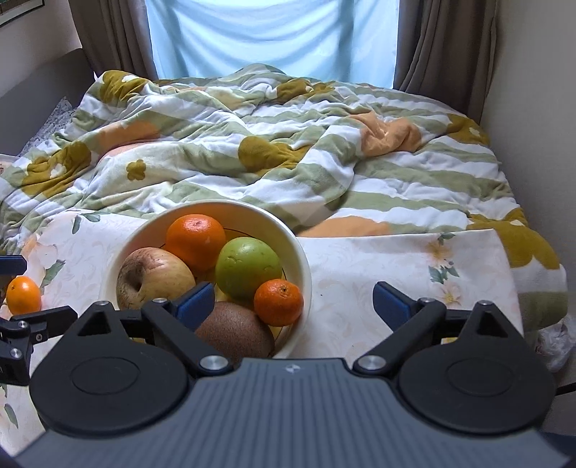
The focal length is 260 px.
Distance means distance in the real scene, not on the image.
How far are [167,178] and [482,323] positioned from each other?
2.250 feet

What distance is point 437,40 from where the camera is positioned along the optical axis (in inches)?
31.63

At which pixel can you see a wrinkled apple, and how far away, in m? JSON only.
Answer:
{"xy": [153, 277], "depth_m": 0.171}

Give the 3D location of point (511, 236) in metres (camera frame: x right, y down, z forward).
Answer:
(0.394, 0.028, 0.360)

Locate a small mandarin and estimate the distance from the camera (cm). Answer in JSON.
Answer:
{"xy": [278, 301], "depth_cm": 17.6}

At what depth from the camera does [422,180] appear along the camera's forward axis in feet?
1.975

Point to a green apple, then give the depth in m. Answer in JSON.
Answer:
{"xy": [248, 268], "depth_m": 0.195}

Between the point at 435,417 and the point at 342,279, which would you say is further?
the point at 342,279

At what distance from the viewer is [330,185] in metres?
0.538

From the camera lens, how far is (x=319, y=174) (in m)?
0.526

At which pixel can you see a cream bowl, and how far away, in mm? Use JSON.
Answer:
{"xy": [216, 207], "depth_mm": 266}

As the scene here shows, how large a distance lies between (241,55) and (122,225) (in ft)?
4.005

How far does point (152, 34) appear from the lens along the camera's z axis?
1.025 m

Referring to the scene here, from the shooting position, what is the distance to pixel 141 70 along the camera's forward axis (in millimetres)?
1094

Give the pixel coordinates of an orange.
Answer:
[23,295]

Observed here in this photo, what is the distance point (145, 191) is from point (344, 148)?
0.497 meters

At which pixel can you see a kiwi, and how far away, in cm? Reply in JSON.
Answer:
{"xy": [234, 333], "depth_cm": 16.7}

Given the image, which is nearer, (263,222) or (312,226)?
(263,222)

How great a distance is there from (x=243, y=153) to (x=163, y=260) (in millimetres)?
474

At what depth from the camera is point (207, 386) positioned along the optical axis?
4.7 cm

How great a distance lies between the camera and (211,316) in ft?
0.572

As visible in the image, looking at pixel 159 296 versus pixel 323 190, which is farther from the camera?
pixel 323 190

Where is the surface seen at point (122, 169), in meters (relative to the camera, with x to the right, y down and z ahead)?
(-0.457, -0.140, 0.613)
